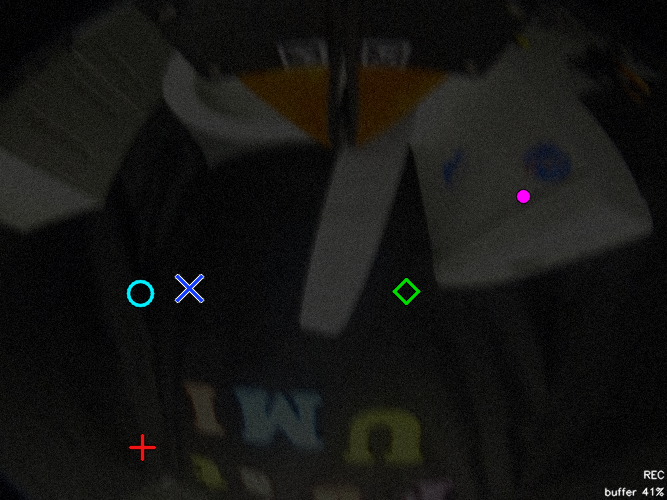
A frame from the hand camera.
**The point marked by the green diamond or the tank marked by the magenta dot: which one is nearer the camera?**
tank marked by the magenta dot

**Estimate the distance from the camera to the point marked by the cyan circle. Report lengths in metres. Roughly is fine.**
1.07

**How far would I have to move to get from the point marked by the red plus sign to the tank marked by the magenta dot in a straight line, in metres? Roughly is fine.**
1.71

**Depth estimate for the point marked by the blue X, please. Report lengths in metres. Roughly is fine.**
1.18

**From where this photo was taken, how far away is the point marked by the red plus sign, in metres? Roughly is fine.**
0.85

